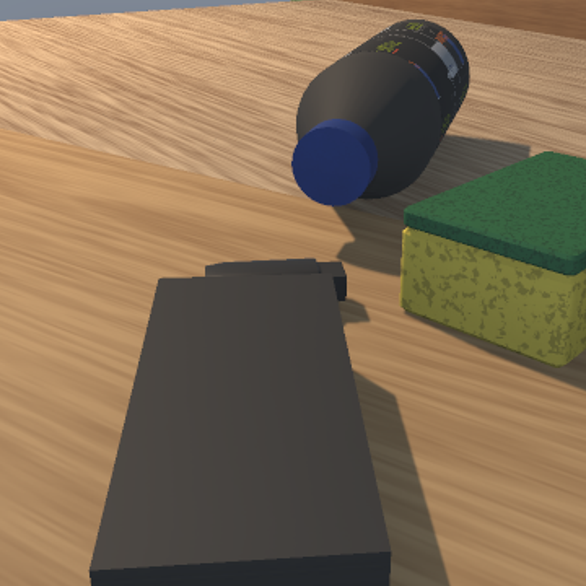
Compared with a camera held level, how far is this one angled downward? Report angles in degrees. 25
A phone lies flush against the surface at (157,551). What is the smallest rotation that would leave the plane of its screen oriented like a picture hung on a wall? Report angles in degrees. 90
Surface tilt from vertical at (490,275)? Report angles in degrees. 0
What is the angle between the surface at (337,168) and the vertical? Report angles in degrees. 0
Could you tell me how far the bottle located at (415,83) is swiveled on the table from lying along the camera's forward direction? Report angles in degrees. 18
